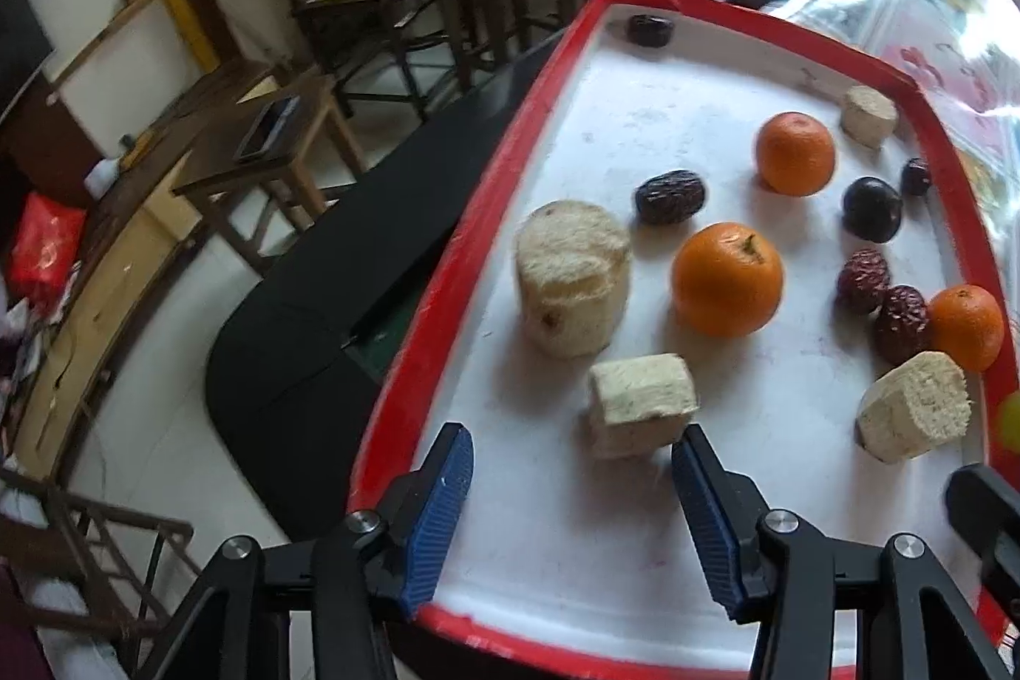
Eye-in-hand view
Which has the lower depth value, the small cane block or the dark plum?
The small cane block.

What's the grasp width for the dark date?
Approximately 2 cm.

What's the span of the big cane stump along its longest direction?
Approximately 5 cm.

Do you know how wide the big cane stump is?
Approximately 3 cm.

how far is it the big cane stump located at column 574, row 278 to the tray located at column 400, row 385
Approximately 5 cm.

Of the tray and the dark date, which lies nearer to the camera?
The tray.

